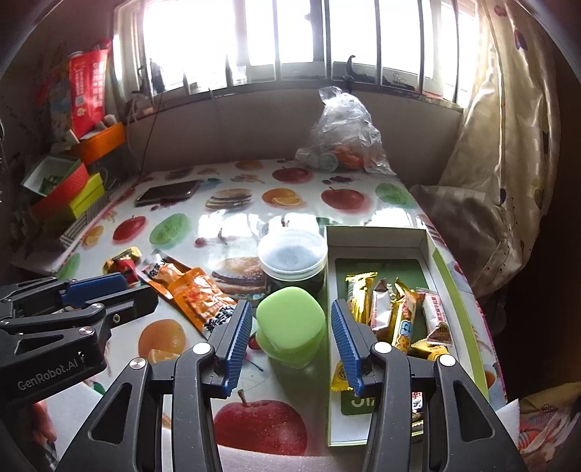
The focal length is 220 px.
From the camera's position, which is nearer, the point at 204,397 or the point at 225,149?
the point at 204,397

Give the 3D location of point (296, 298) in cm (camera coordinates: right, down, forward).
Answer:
(0.5, 4.0, 16.9)

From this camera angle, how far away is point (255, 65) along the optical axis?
1.622 feet

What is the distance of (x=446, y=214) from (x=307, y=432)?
596 millimetres

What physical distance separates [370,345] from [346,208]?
327 millimetres

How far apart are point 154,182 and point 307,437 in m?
0.671

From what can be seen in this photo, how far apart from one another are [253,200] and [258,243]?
12.7cm

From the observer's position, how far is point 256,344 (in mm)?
205

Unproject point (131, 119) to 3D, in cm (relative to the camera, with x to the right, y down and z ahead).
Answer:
(-53.0, -42.7, 51.9)

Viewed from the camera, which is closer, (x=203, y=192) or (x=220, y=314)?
(x=220, y=314)

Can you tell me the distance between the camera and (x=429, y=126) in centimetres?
50.5

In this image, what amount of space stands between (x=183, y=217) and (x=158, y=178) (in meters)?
0.298

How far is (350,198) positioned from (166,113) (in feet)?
1.972

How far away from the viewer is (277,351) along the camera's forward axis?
0.156 meters

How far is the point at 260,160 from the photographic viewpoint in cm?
57.7

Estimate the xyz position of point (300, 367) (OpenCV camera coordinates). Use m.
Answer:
(0.010, 0.106, 0.177)

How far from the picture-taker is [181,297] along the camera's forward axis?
24.1 centimetres

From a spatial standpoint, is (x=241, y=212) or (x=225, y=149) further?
(x=225, y=149)

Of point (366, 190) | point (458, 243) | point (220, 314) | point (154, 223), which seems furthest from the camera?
point (458, 243)

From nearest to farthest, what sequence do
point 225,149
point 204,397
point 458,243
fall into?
point 204,397, point 458,243, point 225,149

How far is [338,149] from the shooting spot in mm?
468

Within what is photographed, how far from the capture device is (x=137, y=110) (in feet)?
1.692

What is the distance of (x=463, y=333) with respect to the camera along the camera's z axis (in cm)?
16.4
